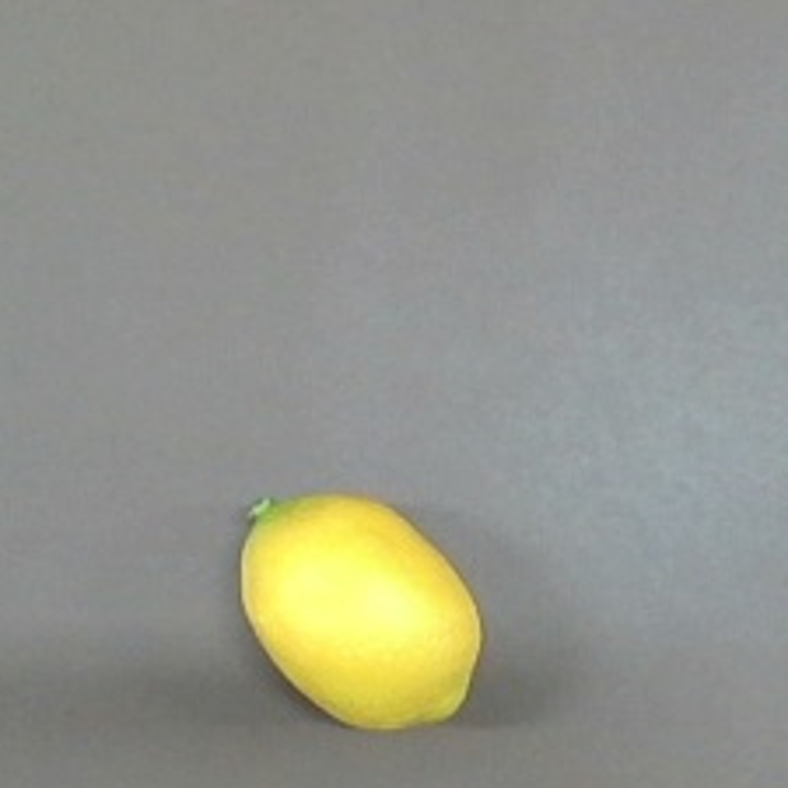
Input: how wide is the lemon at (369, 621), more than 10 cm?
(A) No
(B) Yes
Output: A
